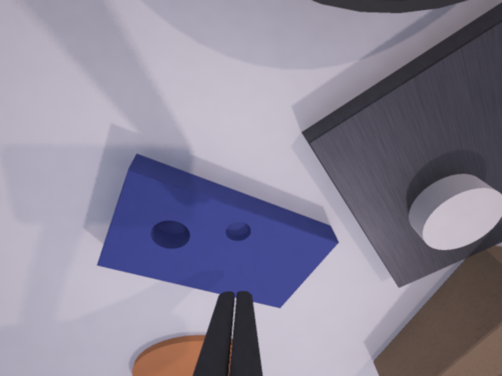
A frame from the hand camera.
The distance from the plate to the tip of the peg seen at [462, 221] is 10 millimetres.
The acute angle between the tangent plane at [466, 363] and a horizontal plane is 0°.
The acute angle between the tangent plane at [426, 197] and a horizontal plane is 90°.
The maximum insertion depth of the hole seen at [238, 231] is 3 millimetres.
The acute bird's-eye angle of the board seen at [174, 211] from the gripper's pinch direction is 30°.
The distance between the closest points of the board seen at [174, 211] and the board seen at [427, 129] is 11 millimetres.
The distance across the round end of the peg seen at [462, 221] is 33 millimetres.
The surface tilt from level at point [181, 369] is 0°.
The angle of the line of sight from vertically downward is 34°.
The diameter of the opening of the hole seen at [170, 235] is 16 millimetres.
